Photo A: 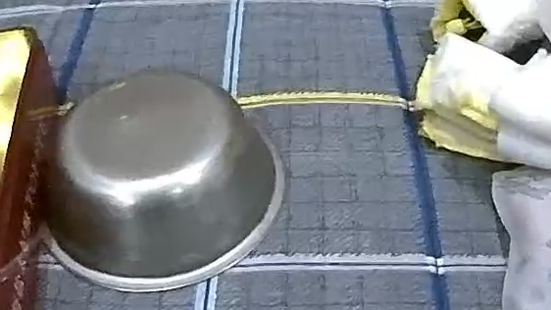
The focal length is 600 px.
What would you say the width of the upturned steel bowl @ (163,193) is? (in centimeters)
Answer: ~11.6 centimetres
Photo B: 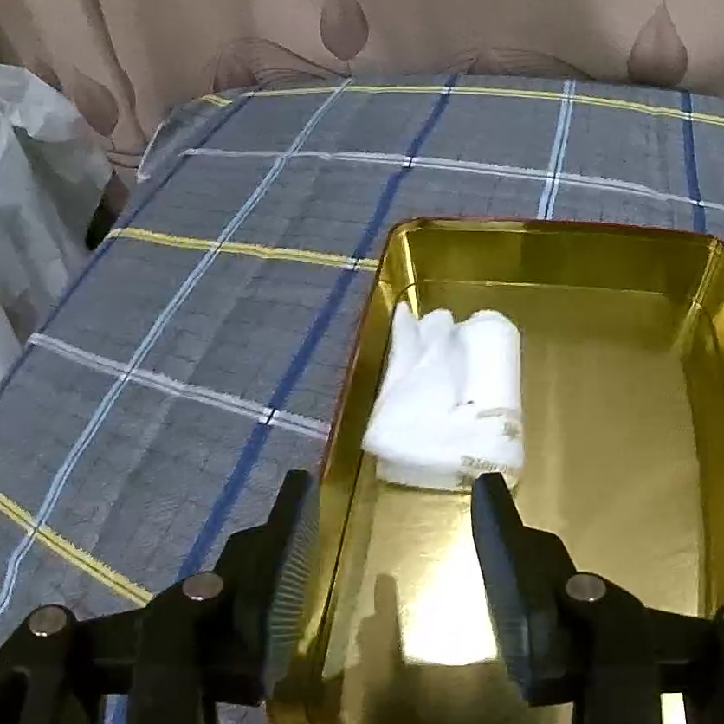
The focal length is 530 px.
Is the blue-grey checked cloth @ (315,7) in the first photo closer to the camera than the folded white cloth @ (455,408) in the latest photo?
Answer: No
